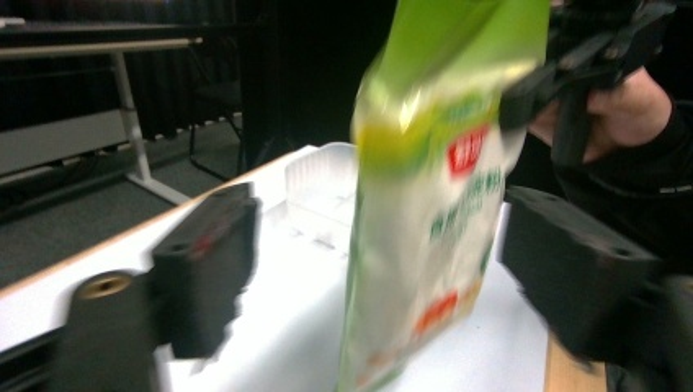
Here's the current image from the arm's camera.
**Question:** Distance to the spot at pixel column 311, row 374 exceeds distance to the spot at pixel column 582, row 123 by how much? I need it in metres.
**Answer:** about 0.08 m

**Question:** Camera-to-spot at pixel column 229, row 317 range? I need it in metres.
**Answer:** about 0.08 m

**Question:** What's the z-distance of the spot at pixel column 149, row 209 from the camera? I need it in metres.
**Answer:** about 1.65 m

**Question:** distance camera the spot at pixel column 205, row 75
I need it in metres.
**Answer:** about 2.01 m

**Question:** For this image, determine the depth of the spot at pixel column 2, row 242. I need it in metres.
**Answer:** about 1.37 m

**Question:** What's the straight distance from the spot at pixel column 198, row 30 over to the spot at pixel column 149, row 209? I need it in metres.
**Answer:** about 0.86 m

